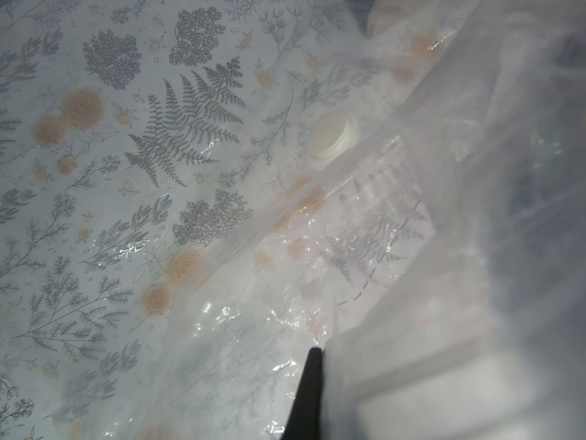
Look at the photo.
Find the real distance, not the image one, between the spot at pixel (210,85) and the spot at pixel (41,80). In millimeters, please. The distance is about 175 millimeters.
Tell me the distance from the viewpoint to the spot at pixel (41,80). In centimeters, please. The camera is 28.9 centimeters from the spot at pixel (41,80).
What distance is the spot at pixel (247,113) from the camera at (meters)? Its depth is about 0.280 meters.
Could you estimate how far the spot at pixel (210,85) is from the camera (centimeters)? Estimated at 28.2 centimeters.
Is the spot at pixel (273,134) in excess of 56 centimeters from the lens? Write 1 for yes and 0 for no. 0
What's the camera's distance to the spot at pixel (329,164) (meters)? It's 0.274 meters away.
